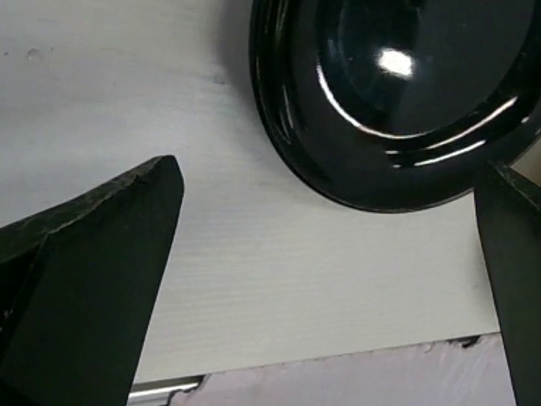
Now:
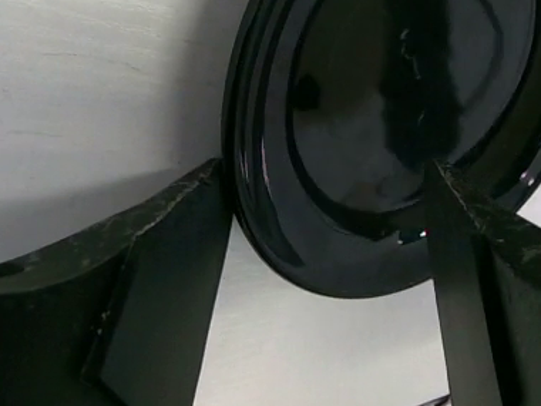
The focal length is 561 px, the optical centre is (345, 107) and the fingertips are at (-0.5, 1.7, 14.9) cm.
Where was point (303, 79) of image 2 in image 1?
[322, 24]
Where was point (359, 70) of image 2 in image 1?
[367, 19]
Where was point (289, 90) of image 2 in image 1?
[314, 31]
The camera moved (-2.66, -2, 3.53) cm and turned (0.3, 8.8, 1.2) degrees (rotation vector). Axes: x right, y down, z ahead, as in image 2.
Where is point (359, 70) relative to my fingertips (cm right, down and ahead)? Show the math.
Match in image 1: (367, 19)
Lens distortion: small
With the camera's turn undone = (367, 19) rotated by (-0.3, -8.8, -1.2) degrees = (279, 22)
Disparity in x = 279 − 359 = -80 px
Pixels from centre = 279 − 345 = -66 px
Depth = (focal length × move right − pixels from centre × move ahead) / disparity = (561 × (-2.66) − (-66) × 3.53) / (-80) = (-1492.26 − (-232.98)) / (-80) = -1259.28 / (-80) = 15.7 cm
Right of the camera = (x − centre x) × depth / focal length = (359 − 345) × 15.7 / 561 = 0.4 cm
Down from the camera = (y − centre y) × depth / focal length = (70 − 107) × 15.7 / 561 = -1.0 cm
Offset = (right, down, depth) − fingertips = (0.4, -1.0, 15.7) − (-0.5, 1.7, 14.9) = (0.9, -2.7, 0.8) cm
Between the fingers? no
